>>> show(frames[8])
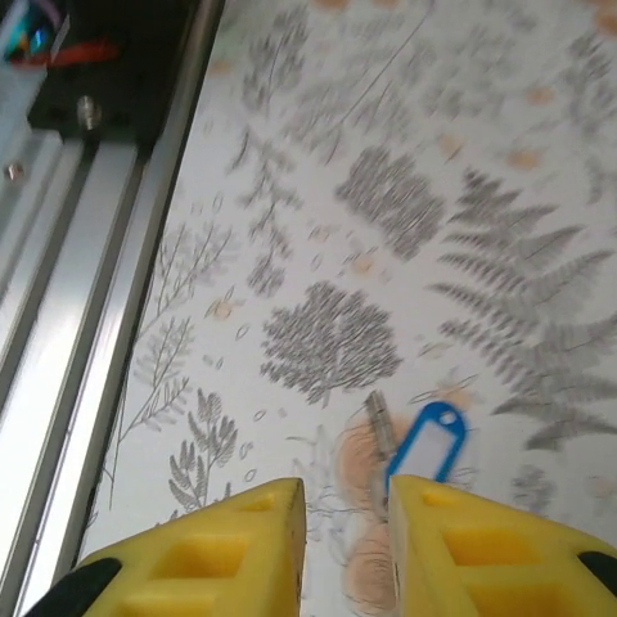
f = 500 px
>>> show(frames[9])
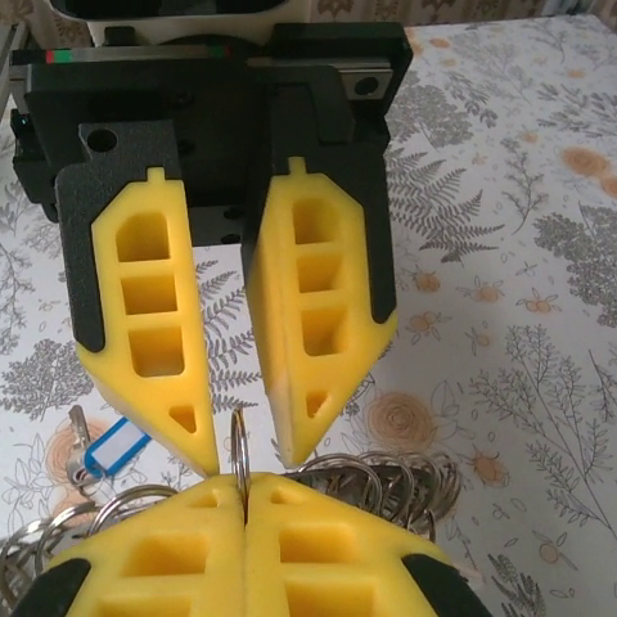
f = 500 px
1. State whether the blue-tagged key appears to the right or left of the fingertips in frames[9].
left
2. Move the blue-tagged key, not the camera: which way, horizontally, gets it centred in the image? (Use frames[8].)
left
